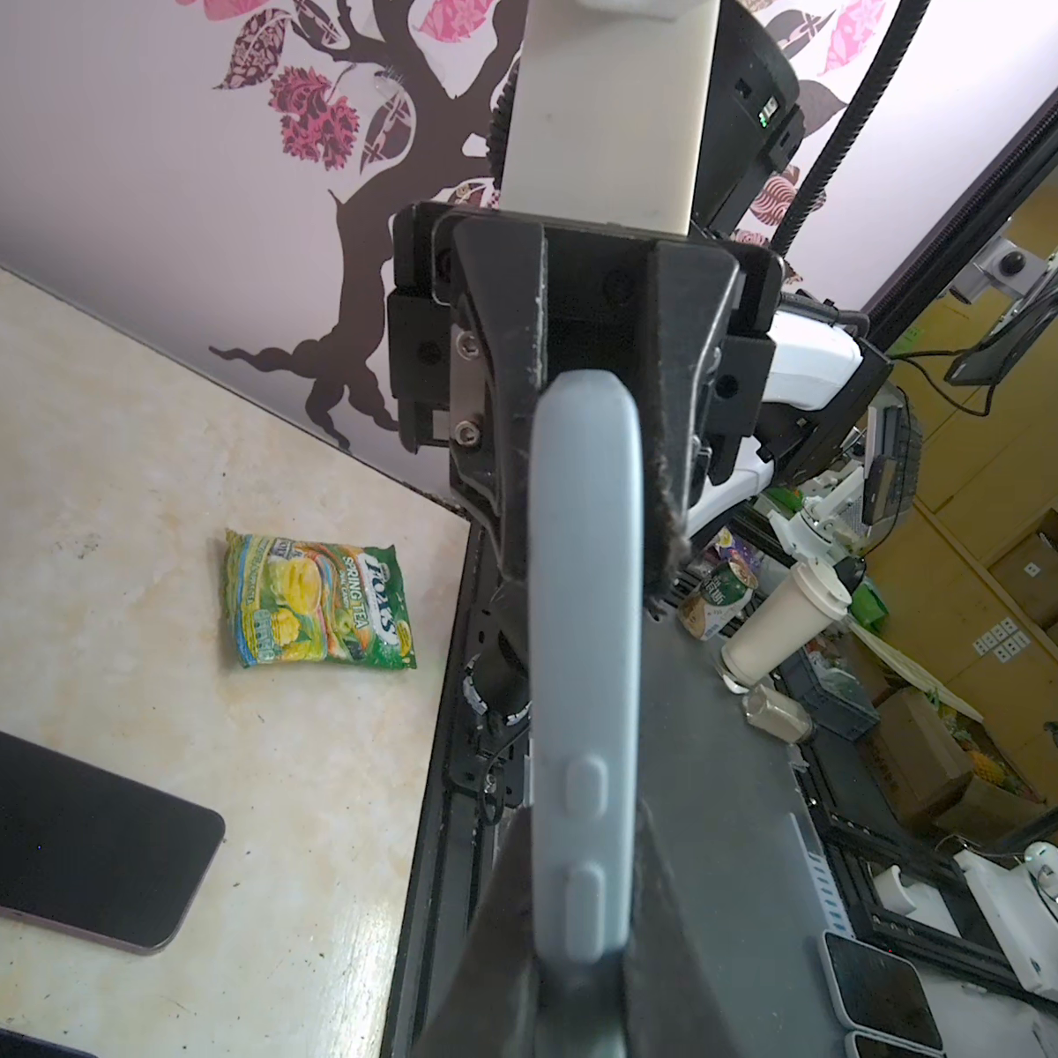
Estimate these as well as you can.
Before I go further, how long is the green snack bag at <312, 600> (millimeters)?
147
